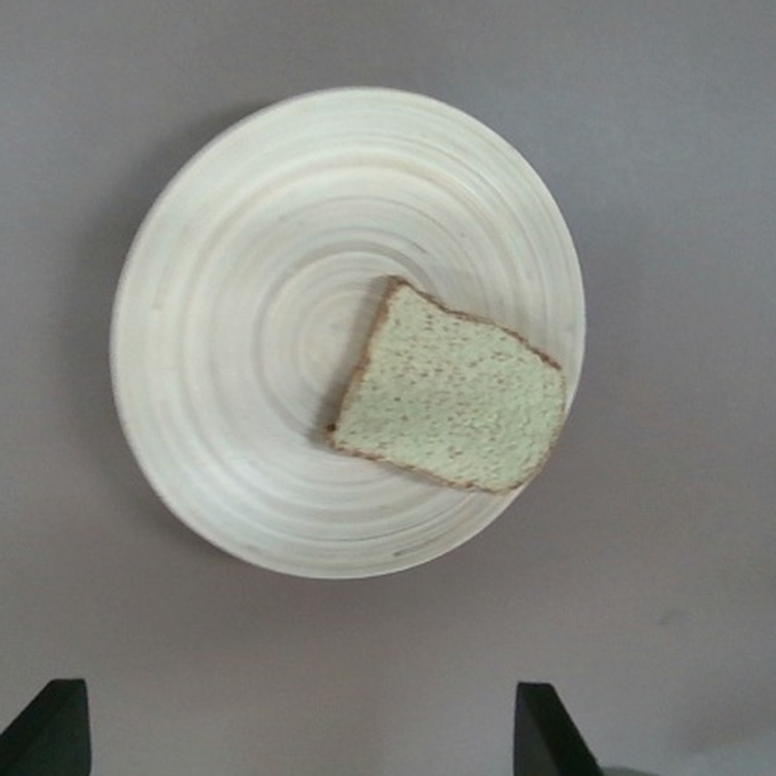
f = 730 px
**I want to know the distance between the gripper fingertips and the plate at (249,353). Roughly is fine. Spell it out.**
Thirty-one centimetres

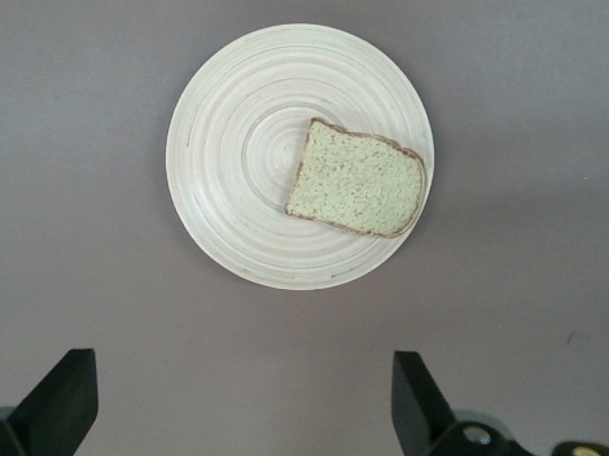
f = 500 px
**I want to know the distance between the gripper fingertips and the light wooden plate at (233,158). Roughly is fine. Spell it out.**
Forty-five centimetres

